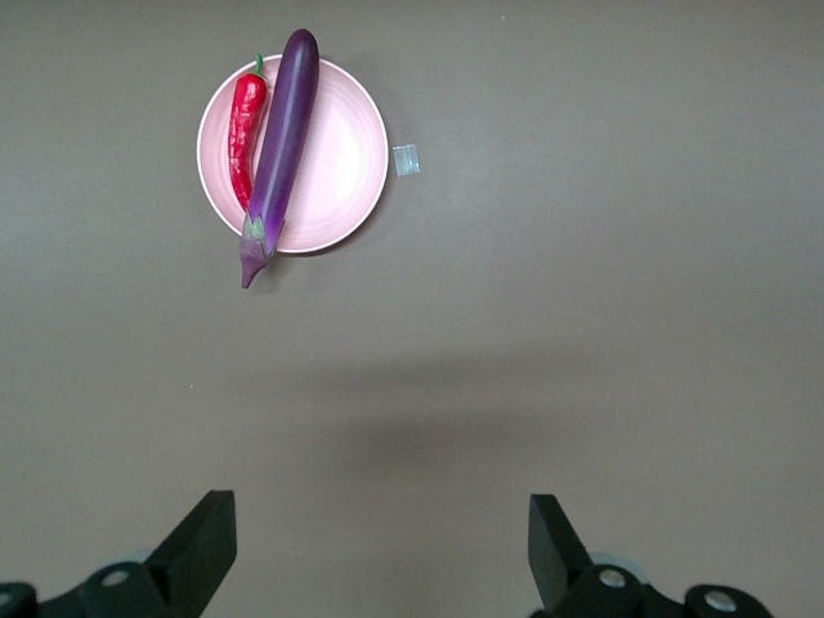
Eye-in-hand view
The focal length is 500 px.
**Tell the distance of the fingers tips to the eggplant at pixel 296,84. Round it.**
around 43 centimetres

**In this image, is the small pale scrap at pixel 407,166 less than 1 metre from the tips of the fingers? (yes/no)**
yes

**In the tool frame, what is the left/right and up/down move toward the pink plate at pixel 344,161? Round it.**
7 centimetres left, then 19 centimetres up

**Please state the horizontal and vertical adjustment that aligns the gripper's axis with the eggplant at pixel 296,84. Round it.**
10 centimetres left, then 25 centimetres up

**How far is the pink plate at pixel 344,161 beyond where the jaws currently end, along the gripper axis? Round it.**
around 38 centimetres

